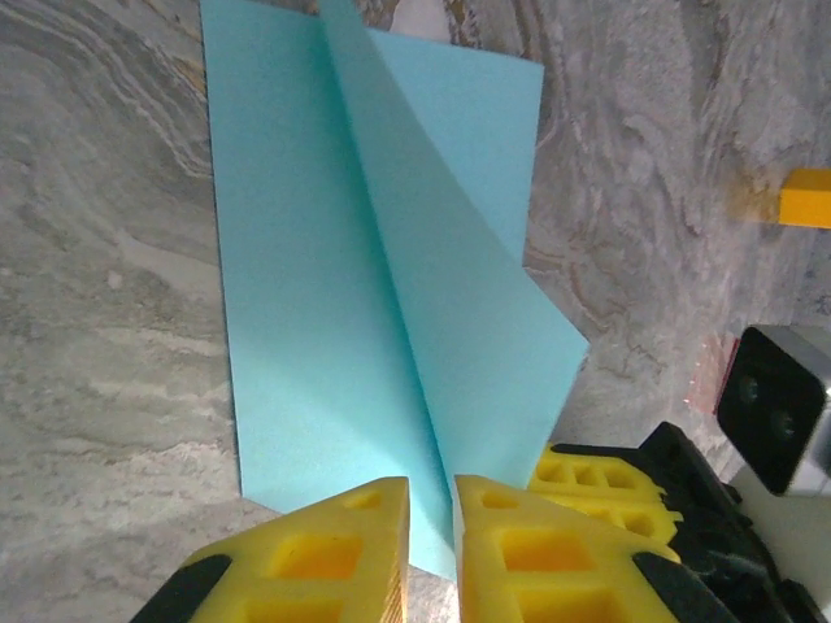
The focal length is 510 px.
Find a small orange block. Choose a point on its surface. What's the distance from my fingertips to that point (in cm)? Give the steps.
Where the fingertips would meet: at (429, 503), depth ≈ 9.3 cm
Small orange block: at (806, 191), depth ≈ 37.6 cm
Ahead = object depth − fingertip depth = 37.6 − 9.3 = 28.3 cm
Right of the fingertips ≈ 28.7 cm
Down from the fingertips ≈ -12.5 cm
Total distance = √(ahead² + right² + down²) = √(28.3² + 28.7² + (-12.5)²) = 42.2 cm
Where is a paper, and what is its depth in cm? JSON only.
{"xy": [373, 152], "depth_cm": 11.2}
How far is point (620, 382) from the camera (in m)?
0.26
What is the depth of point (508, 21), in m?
0.14
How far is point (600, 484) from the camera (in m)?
0.17
